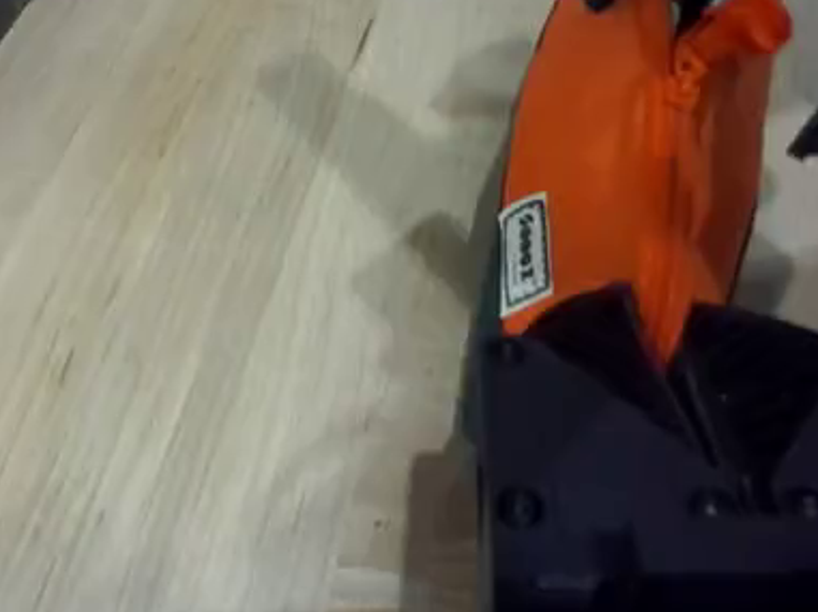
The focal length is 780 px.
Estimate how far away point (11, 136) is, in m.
0.30
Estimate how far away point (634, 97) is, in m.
0.22
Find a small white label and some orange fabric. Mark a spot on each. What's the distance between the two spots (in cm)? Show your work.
Small white label: at (527, 256), depth ≈ 23.3 cm
Orange fabric: at (636, 136), depth ≈ 21.3 cm
Difference in the image plane ≈ 4.4 cm
Depth difference = 23.3 - 21.3 = 2.0 cm
Distance = sqrt(difference in the image plane^2 + depth difference^2) = sqrt(4.4^2 + 2.0^2) = 4.8 cm
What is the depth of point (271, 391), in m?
0.26
